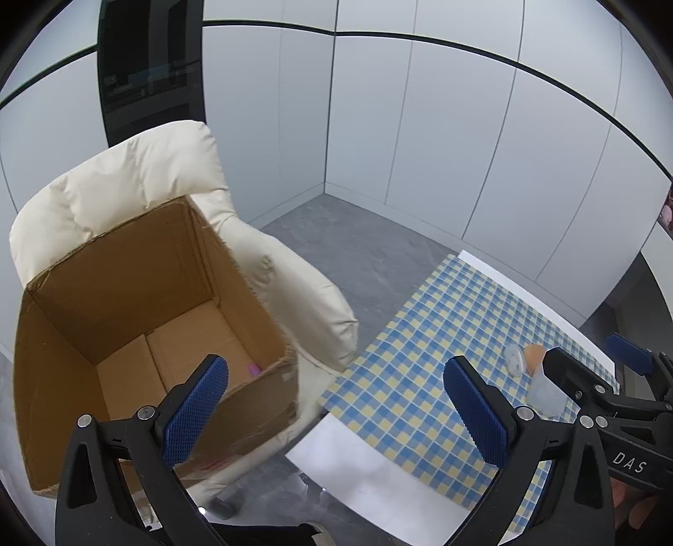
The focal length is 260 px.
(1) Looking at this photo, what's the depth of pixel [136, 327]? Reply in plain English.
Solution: 34.3 centimeters from the camera.
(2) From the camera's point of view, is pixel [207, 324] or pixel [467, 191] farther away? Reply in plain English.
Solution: Pixel [467, 191].
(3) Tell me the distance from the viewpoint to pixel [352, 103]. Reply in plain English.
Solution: Maybe 111.9 centimeters.
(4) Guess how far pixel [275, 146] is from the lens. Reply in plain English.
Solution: I'd say 109.3 centimeters.
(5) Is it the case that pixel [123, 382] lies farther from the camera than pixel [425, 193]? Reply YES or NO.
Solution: NO.
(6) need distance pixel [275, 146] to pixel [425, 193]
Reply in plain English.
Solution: About 78.2 centimeters, straight-line.
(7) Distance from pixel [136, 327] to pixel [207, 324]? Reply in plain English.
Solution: roughly 13.6 centimeters
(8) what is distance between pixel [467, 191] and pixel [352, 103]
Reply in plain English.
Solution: About 75.1 centimeters apart.
